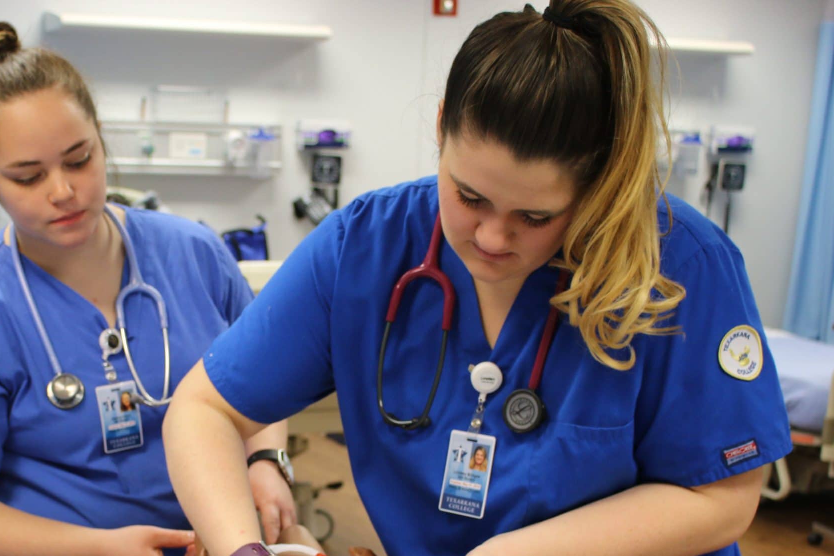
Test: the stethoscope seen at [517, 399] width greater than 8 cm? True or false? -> True.
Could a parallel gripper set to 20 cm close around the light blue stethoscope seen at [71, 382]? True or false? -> True.
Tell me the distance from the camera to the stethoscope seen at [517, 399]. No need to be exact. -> The camera is 155 cm from the stethoscope seen at [517, 399].
